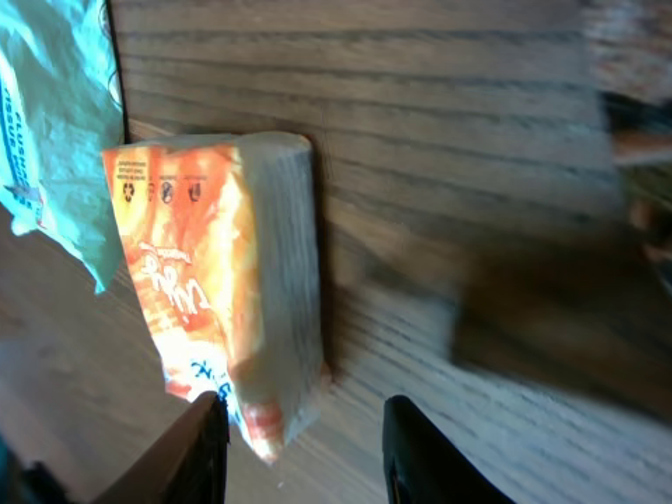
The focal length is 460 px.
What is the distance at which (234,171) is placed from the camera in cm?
8.5

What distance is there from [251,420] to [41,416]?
0.34 m

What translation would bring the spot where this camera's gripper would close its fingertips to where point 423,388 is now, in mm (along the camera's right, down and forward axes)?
(26, -1, 18)

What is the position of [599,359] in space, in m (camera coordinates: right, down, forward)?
(0.049, 0.020, 0.086)

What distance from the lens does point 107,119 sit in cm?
13.6

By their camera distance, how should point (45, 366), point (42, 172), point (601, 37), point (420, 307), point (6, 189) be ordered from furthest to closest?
point (45, 366), point (6, 189), point (42, 172), point (420, 307), point (601, 37)

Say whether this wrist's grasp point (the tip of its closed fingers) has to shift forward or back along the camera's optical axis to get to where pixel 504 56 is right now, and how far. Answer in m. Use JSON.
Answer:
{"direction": "back", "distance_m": 0.018}

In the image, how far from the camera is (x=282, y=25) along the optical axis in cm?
9.9

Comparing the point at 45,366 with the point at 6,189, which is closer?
the point at 6,189

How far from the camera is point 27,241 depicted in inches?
9.18

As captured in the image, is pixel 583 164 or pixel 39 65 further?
pixel 39 65

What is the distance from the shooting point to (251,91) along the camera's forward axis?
0.11 meters

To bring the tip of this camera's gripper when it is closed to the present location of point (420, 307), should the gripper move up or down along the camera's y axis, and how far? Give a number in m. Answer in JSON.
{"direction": "up", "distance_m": 0.022}

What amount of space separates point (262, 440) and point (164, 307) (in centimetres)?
4.0

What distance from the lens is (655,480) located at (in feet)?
0.29

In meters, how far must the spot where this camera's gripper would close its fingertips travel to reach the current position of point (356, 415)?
0.04

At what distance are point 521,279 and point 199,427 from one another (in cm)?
6.5

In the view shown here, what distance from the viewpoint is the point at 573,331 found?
0.09m

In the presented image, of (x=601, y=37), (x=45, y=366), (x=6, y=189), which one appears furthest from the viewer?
(x=45, y=366)

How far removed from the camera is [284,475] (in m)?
0.17

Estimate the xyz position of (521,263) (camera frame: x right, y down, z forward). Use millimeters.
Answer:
(35, 2, 88)

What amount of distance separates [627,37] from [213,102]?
0.09 m

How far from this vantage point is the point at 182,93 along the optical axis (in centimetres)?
12.4

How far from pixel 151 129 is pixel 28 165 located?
0.133 ft

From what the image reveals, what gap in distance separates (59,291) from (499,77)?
0.779ft

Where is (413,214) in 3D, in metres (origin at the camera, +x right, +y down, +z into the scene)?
(0.016, -0.008, 0.097)

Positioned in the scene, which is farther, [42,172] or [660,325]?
[42,172]
